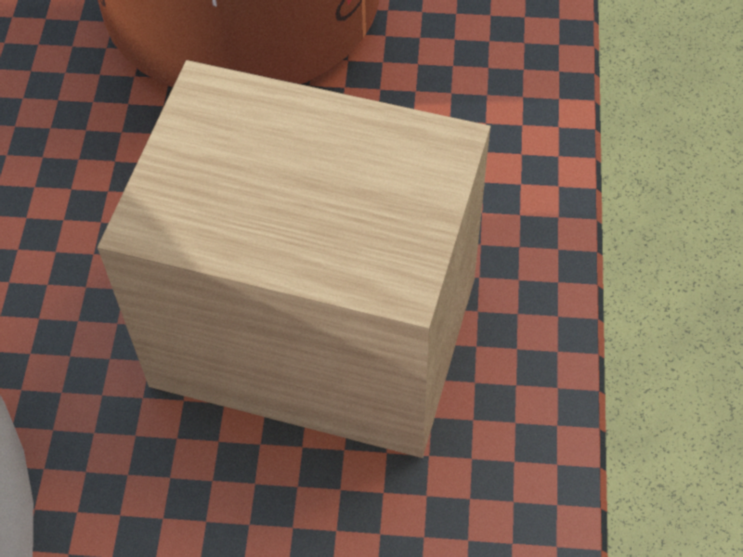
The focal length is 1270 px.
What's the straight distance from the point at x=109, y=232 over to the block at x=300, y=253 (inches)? 1.6 inches or so.
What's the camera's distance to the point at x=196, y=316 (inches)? The point at x=196, y=316 sits about 11.0 inches away.
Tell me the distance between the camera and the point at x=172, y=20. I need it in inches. 13.3 inches, roughly.
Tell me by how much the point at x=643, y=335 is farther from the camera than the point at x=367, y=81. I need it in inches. Roughly 35.7 inches.
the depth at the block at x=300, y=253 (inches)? I'd say 10.3 inches.
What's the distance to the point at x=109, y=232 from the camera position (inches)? Looks like 10.5 inches.
